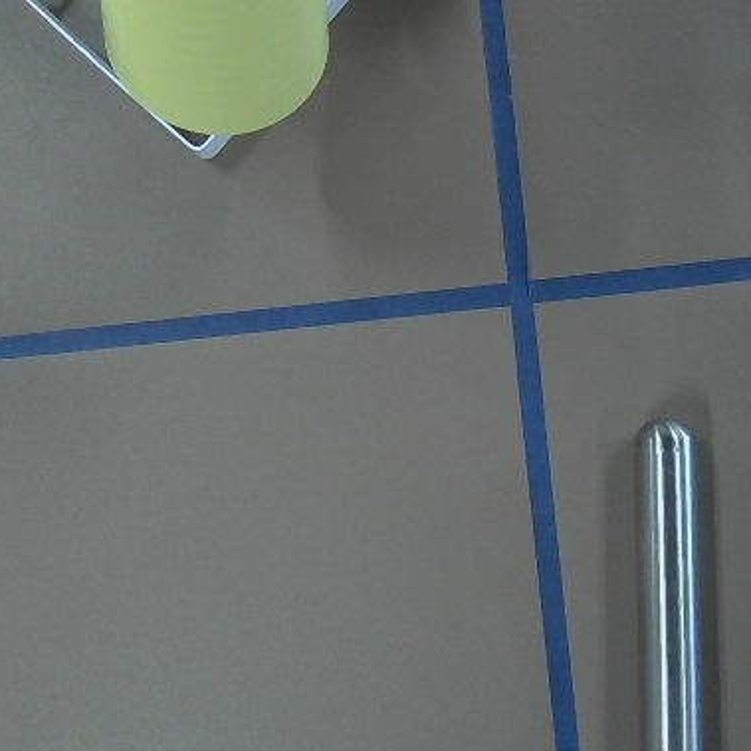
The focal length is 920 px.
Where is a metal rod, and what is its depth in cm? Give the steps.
Position in the image: (668, 539)
Opposite edges: (640, 646), (697, 645)
Size in the image = √((697 − 640)² + (646 − 645)²) = 57 px
Real size ≈ 2.3 cm
Distance = focal length × real size / size in the image = 920 × 2.3 / 57 = 37.1 cm
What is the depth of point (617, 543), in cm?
39.0
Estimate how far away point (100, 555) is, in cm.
40.1
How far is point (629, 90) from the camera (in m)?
0.39
